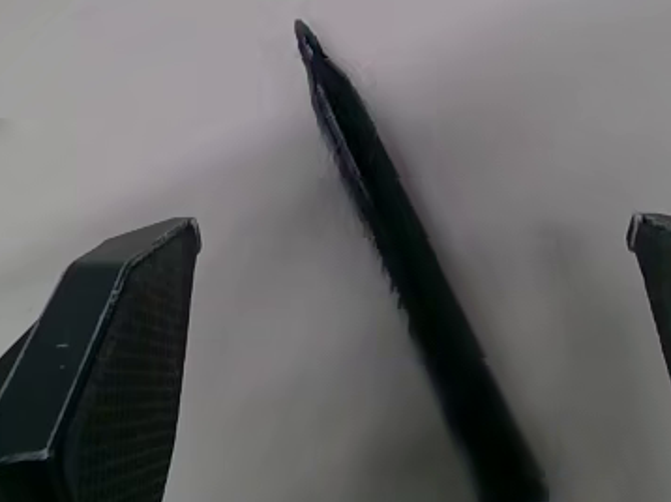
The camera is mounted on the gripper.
**Which one is more distant from the lens: point (81,358) or point (304,422)?**
point (304,422)

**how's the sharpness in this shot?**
soft and a bit blurry

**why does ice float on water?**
water expands as it freezes, so ice is less dense than liquid water.

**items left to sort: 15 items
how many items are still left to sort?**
15 items

**Work out which of the spot at (411,265) and point (40,411) is closer to the camera.**
point (40,411)

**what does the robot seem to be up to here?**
maybe reaching for something, hard to tell

**What is the distance between the camera and point (503,317)?**
13.9 cm

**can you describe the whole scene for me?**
a long, dark, thin object with a narrow tip runs diagonally across a plain pale grey surface. dark gripper fingers show at the left and right edges, and the left one has a textured inner face.

**Estimate how far from the lens point (402,150) is.**
15.6 cm

